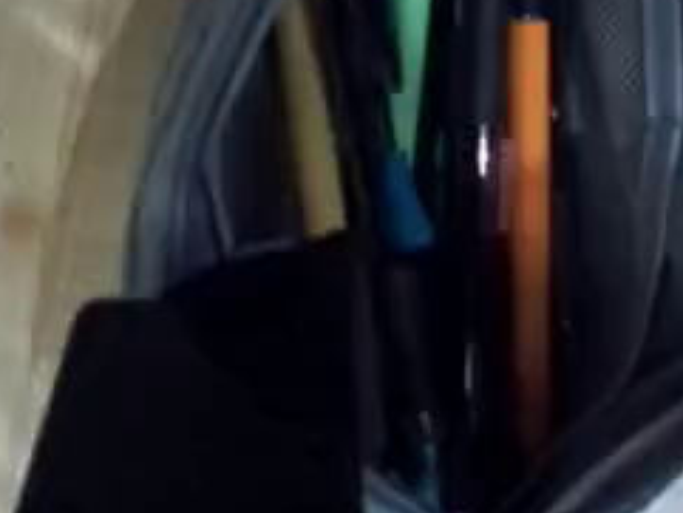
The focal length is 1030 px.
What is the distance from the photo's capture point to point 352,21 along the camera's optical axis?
8.70 inches

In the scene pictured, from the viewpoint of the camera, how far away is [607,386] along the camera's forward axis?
24.3 cm

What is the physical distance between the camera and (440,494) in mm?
253

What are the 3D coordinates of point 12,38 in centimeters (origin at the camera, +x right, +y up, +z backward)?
(-7.5, 5.0, -23.6)

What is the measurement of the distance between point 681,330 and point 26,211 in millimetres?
153

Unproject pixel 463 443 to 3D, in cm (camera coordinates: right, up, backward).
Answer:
(2.9, -4.5, -25.1)

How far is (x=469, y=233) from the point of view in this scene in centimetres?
23.9

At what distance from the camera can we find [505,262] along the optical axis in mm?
245

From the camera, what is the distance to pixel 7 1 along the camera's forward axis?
0.233m

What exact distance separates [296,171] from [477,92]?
0.148 feet

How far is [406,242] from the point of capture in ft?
0.766

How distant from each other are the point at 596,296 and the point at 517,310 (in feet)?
0.063

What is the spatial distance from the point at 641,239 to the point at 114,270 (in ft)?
0.416

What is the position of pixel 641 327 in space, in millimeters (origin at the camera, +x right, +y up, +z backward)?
(68, -16, -234)

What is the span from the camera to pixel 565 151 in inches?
9.70

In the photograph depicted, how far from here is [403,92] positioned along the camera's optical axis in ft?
0.763
